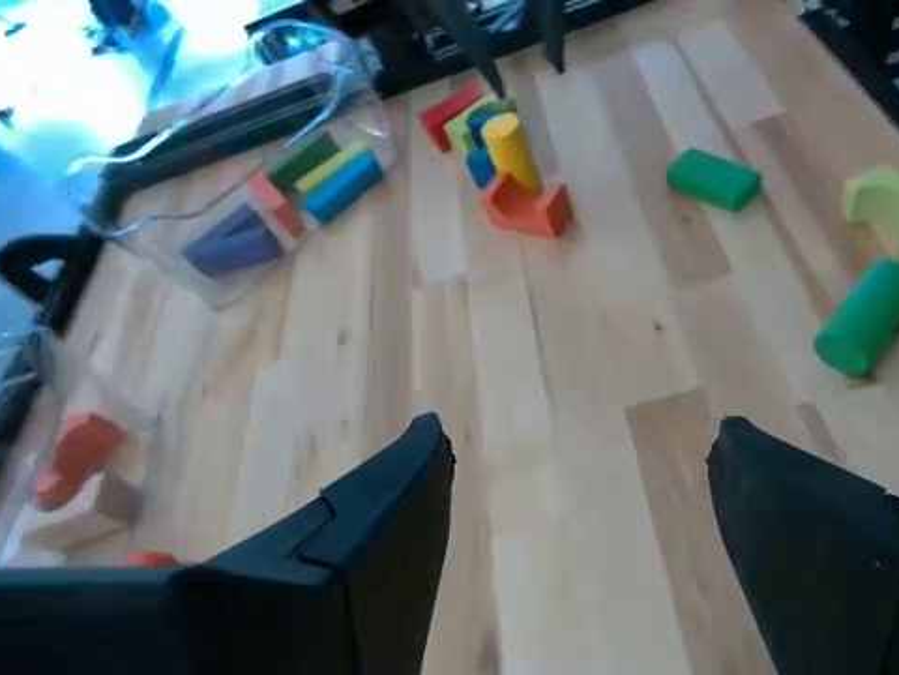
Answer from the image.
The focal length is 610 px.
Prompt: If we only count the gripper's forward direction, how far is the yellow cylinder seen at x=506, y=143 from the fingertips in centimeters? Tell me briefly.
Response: Approximately 37.4 cm.

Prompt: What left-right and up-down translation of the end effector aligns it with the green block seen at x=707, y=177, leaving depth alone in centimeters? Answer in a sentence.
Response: I'd say 11.6 cm to the right and 2.1 cm up.

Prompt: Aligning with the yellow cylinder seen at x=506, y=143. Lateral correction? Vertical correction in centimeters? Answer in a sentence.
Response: It needs 2.3 cm to the left and 4.1 cm up.

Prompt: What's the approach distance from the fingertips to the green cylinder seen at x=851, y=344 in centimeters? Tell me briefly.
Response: Around 19.3 cm forward.

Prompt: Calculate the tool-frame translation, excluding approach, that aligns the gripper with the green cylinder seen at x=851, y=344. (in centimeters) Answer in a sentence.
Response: The sideways and vertical offset from the gripper's axis to the green cylinder seen at x=851, y=344 is 15.7 cm to the right and 5.0 cm down.

